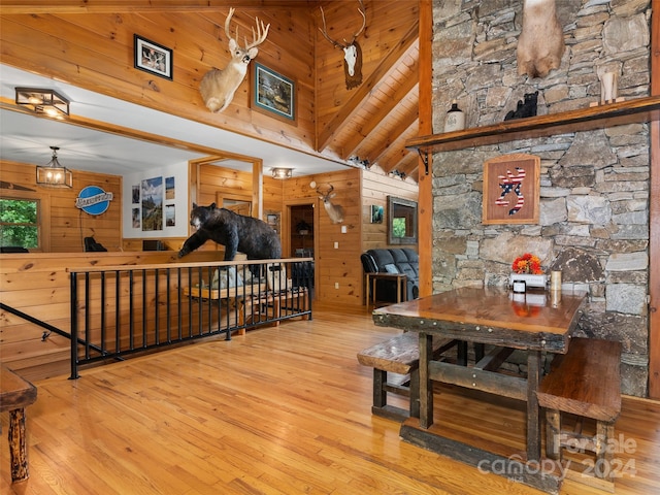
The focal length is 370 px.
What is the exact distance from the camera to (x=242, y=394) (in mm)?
2645

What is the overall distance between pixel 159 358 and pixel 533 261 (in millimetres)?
3412

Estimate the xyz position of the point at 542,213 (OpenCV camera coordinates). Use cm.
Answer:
(175, -27, 301)

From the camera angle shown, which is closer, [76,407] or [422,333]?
[422,333]

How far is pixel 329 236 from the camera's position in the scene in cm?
729

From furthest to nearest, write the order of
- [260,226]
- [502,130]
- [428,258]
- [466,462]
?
[260,226] → [428,258] → [502,130] → [466,462]

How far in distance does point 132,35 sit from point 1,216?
15.8 ft

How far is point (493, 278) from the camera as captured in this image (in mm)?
3236

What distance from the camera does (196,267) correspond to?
172 inches

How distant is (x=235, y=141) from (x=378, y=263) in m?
3.26

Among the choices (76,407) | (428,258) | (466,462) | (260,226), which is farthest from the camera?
(260,226)

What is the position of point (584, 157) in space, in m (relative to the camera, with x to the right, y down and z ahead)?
(1.96, -0.70, 2.84)

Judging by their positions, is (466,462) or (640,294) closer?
(466,462)

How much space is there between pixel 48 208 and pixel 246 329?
484cm

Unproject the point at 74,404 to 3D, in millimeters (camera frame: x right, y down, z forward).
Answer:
(-1717, 1058, 2471)

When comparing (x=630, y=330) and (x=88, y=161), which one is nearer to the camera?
(x=630, y=330)

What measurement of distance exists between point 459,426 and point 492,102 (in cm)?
267

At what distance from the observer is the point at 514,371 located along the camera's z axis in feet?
10.4

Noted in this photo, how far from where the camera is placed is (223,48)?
14.5ft

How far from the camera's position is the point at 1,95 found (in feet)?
11.0

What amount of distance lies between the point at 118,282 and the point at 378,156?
5.17 metres

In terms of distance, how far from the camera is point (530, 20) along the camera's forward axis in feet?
9.62

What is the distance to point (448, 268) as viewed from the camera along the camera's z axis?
11.5 feet
